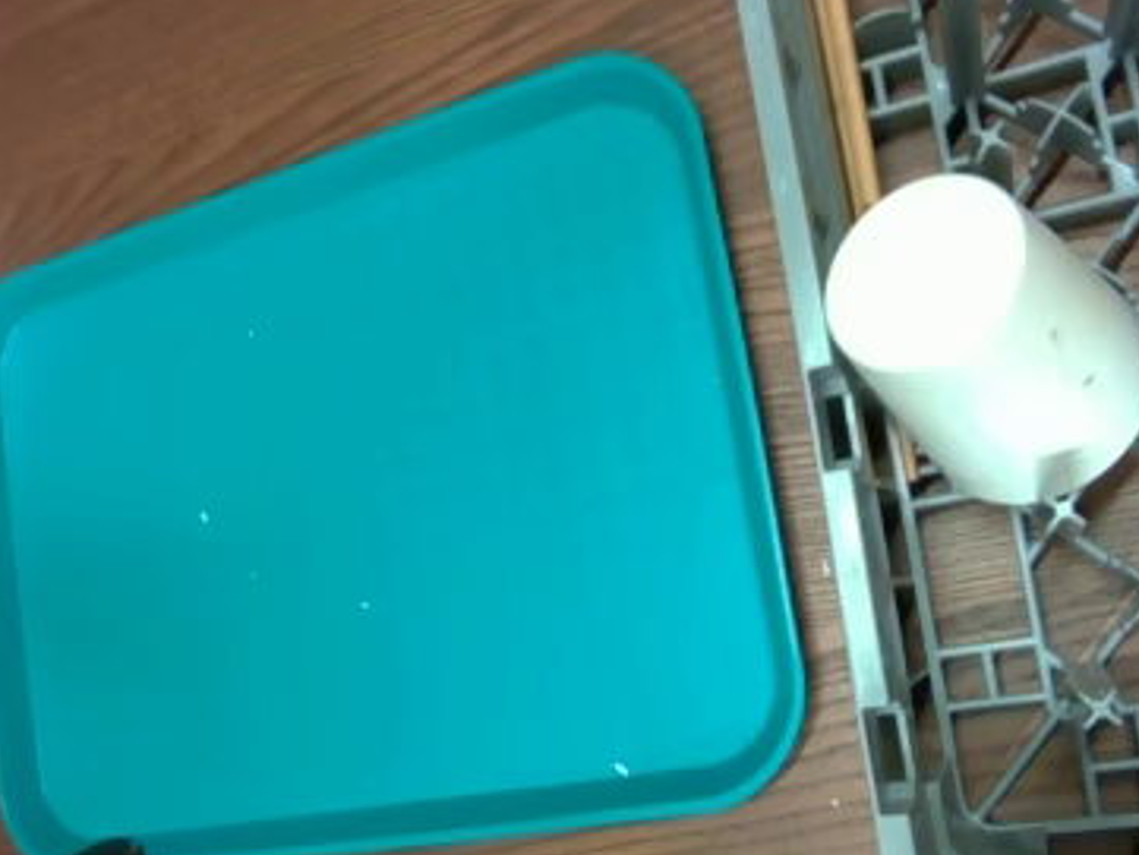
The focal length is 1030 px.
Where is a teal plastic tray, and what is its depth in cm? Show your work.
Position in the image: (383, 566)
Endpoints: (300, 165), (419, 842)
Apparent span = sqrt((419 - 300)^2 + (842 - 165)^2) = 687 px
Real span ≈ 30.2 cm
Distance from the camera = focal length * real span / apparent span = 1030 * 30.2 / 687 = 45.3 cm
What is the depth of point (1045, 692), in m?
0.341
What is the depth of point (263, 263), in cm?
47.9
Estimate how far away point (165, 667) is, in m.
0.486
